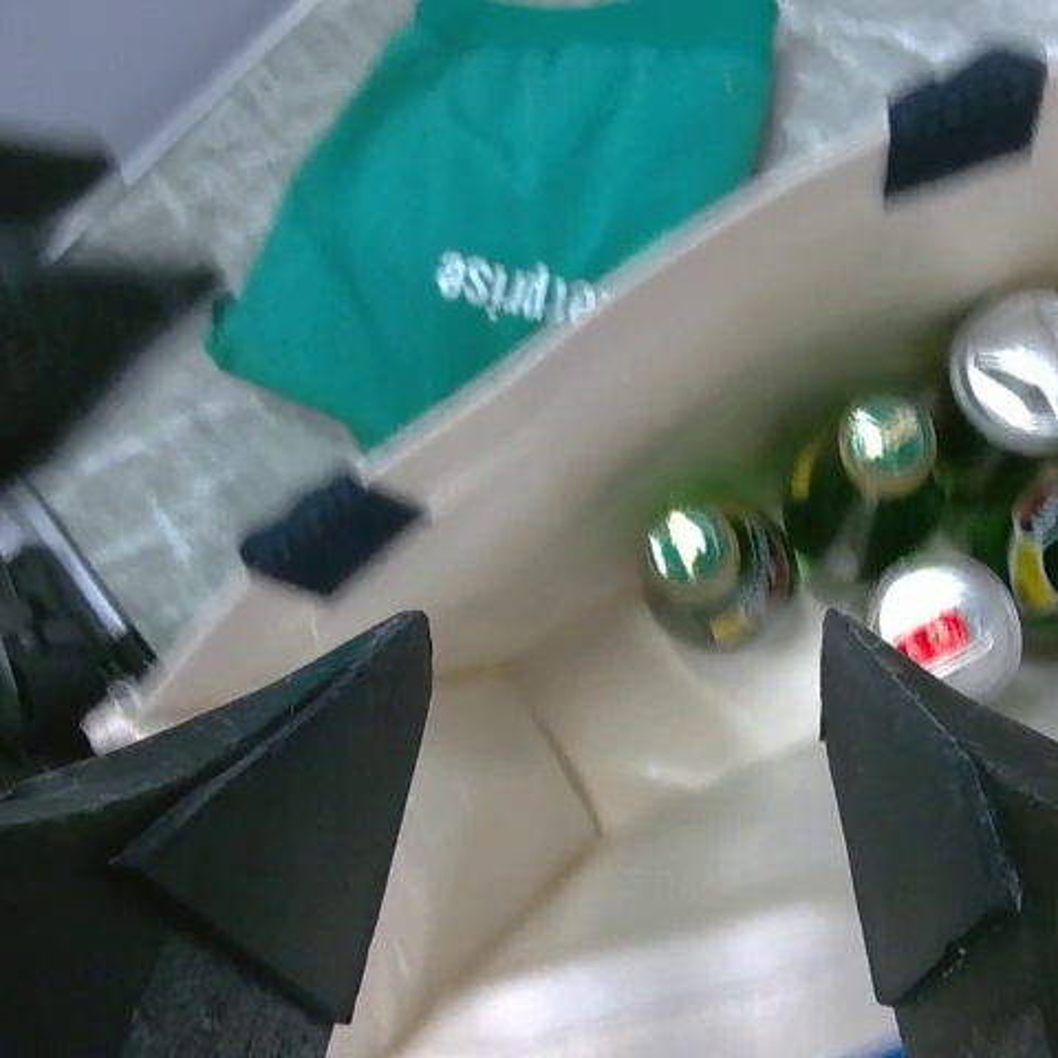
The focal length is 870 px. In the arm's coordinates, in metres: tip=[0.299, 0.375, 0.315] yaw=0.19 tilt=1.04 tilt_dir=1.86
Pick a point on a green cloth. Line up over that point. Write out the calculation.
Green cloth: at (514, 148)
Spot straight below the gripper: (726, 650)
Offset right in the image ≈ -0.111 m
Offset up in the image ≈ 0.256 m
Image right, in the arm's axes = (cos(yaw), sin(yaw)) = (cos(0.19), sin(0.19)) = (0.982, 0.189)
Image up, in the arm's axes = (-sin(yaw), cos(yaw)) = (-0.189, 0.982)
Move = offset right * image right + offset up * image up = -0.111 * (0.982, 0.189) + 0.256 * (-0.189, 0.982) = (-0.157, 0.230) m
Target = tip + move = (0.299, 0.375) + (-0.157, 0.230) = (0.142, 0.605) m
Length of the move = sqrt((-0.157)^2 + 0.230^2) = 0.278 m
Lined up already (within 0.02 m)? 0.278 >= 0.02, so no
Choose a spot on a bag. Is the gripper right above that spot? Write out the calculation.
Bag: at (622, 880)
Spot straight below the gripper: (726, 650)
Offset right in the image ≈ -0.042 m
Offset up in the image ≈ -0.090 m
Image right, in the arm's axes = (cos(yaw), sin(yaw)) = (cos(0.19), sin(0.19)) = (0.982, 0.189)
Image up, in the arm's axes = (-sin(yaw), cos(yaw)) = (-0.189, 0.982)
Move = offset right * image right + offset up * image up = -0.042 * (0.982, 0.189) + (-0.090) * (-0.189, 0.982) = (-0.024, -0.096) m
Target = tip + move = (0.299, 0.375) + (-0.024, -0.096) = (0.275, 0.279) m
Length of the move = sqrt((-0.024)^2 + (-0.096)^2) = 0.099 m
Lined up (within 0.02 m)? 0.099 >= 0.02, so no
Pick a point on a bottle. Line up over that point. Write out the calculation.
Bottle: at (719, 571)
Spot straight below the gripper: (726, 650)
Offset right in the image ≈ 0.005 m
Offset up in the image ≈ 0.022 m
Image right, in the arm's axes = (cos(yaw), sin(yaw)) = (cos(0.19), sin(0.19)) = (0.982, 0.189)
Image up, in the arm's axes = (-sin(yaw), cos(yaw)) = (-0.189, 0.982)
Move = offset right * image right + offset up * image up = 0.005 * (0.982, 0.189) + 0.022 * (-0.189, 0.982) = (0.001, 0.023) m
Target = tip + move = (0.299, 0.375) + (0.001, 0.023) = (0.300, 0.398) m
Length of the move = sqrt(0.001^2 + 0.023^2) = 0.023 m
Lined up already (within 0.02 m)? 0.023 >= 0.02, so no
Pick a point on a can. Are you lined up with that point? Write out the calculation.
Can: at (940, 607)
Spot straight below the gripper: (726, 650)
Offset right in the image ≈ 0.078 m
Offset up in the image ≈ 0.015 m
Image right, in the arm's axes = (cos(yaw), sin(yaw)) = (cos(0.19), sin(0.19)) = (0.982, 0.189)
Image up, in the arm's axes = (-sin(yaw), cos(yaw)) = (-0.189, 0.982)
Move = offset right * image right + offset up * image up = 0.078 * (0.982, 0.189) + 0.015 * (-0.189, 0.982) = (0.074, 0.029) m
Target = tip + move = (0.299, 0.375) + (0.074, 0.029) = (0.373, 0.404) m
Length of the move = sqrt(0.074^2 + 0.029^2) = 0.079 m
Lined up (within 0.02 m)? 0.079 >= 0.02, so no
